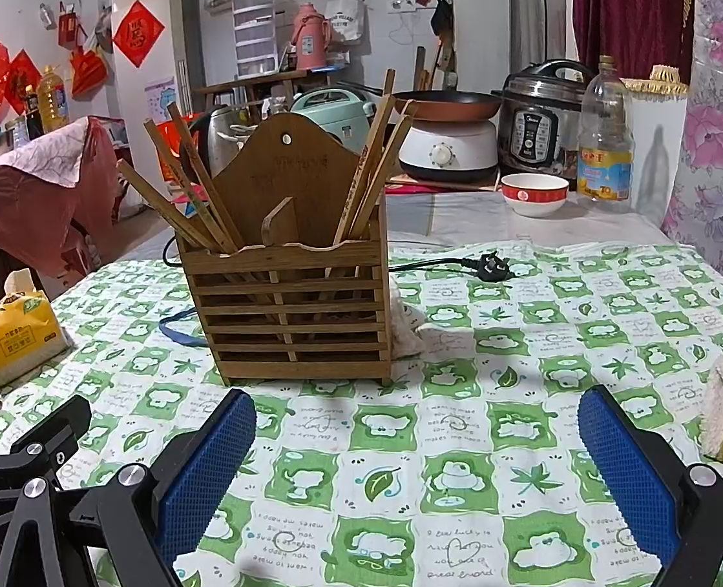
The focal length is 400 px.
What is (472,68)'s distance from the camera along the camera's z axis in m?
1.862

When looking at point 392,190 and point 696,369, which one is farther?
point 392,190

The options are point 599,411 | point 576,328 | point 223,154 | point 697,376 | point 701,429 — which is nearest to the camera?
point 599,411

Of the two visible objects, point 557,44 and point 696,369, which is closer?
point 696,369

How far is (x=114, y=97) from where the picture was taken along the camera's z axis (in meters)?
2.249

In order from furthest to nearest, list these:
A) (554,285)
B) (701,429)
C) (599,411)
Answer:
1. (554,285)
2. (701,429)
3. (599,411)

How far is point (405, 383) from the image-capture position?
292mm

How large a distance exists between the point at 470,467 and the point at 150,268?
21.84 inches

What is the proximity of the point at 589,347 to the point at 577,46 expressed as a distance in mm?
923

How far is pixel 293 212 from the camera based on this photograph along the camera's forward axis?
0.287m

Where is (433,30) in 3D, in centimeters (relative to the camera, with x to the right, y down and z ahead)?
(36.4, -151.4, 189.5)

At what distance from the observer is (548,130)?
0.698 metres

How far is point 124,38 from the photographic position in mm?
1780

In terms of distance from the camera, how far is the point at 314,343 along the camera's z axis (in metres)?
0.285

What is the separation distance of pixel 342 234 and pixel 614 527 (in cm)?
23.5

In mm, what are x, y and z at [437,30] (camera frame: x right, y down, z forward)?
(381, -1496, 1868)

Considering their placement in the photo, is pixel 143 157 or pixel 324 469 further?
pixel 143 157

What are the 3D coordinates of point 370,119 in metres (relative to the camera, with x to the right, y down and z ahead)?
(0.012, -0.382, 0.819)

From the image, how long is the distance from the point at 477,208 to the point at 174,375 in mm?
567

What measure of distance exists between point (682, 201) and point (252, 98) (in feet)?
6.736

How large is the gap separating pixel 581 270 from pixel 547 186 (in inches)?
10.59

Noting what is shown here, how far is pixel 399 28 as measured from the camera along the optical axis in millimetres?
1933

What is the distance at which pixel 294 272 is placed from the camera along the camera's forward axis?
0.262 m
